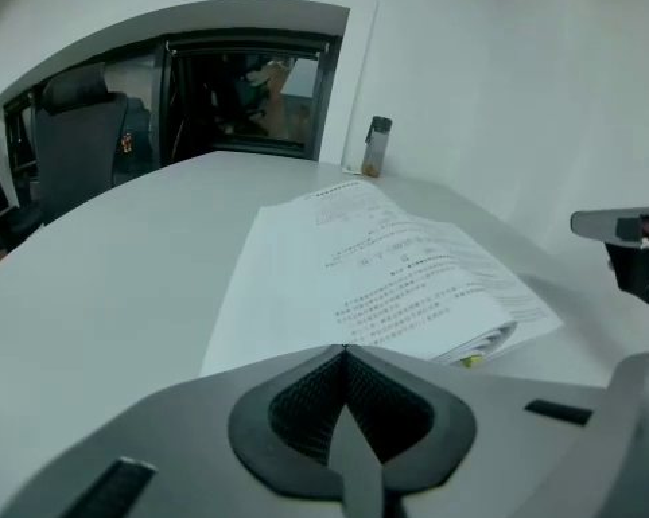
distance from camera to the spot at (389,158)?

0.757 m.

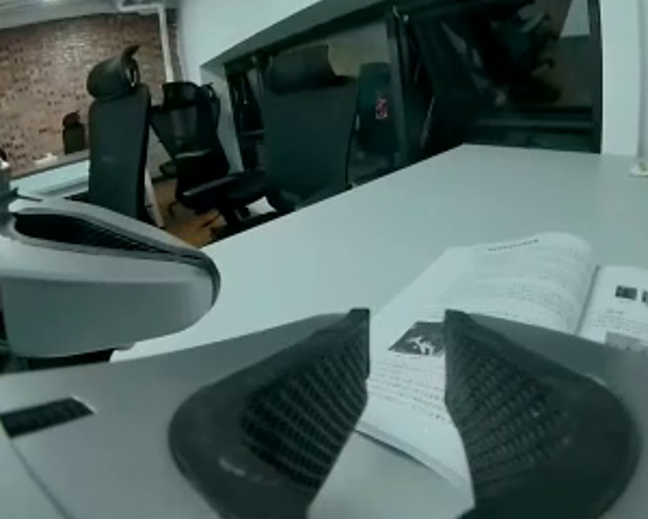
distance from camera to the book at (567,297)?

0.236 m.

